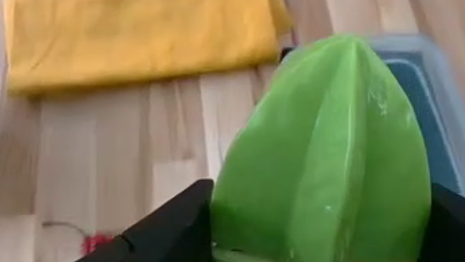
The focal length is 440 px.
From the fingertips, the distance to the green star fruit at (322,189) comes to 26 millimeters.
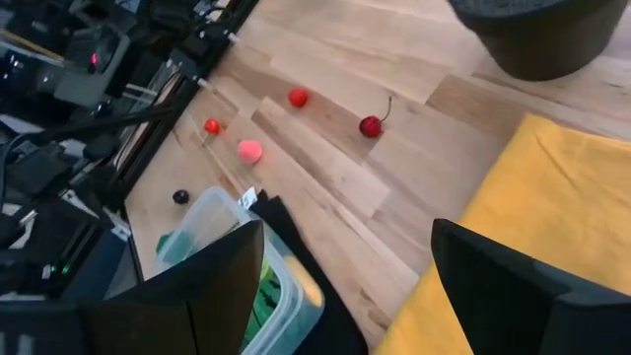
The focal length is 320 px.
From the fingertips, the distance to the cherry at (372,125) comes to 241 millimeters.
